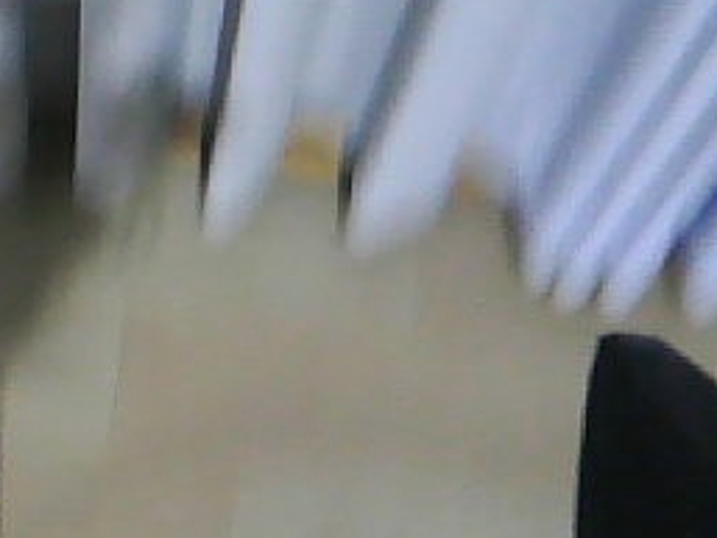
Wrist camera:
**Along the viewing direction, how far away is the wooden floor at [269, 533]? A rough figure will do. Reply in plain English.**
Somewhere near 1085 millimetres.

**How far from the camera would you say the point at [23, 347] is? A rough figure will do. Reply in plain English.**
Estimated at 1109 millimetres.

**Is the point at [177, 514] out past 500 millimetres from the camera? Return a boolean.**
True

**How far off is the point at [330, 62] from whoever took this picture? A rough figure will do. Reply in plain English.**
About 1051 millimetres from the camera.

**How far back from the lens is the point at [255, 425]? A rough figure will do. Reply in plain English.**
About 1116 millimetres from the camera.

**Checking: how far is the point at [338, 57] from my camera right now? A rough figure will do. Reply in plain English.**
Around 1045 millimetres.

